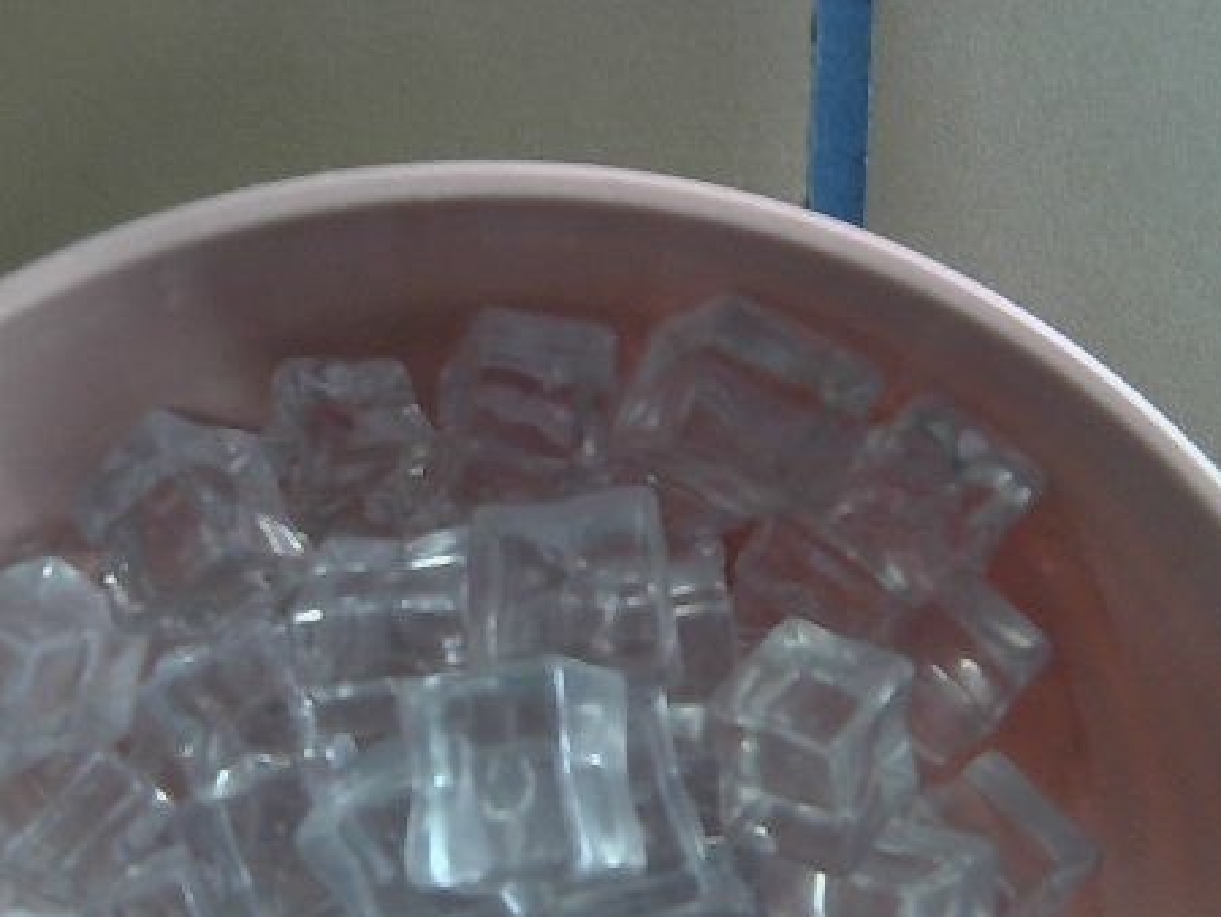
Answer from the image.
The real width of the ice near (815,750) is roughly 1 inch.
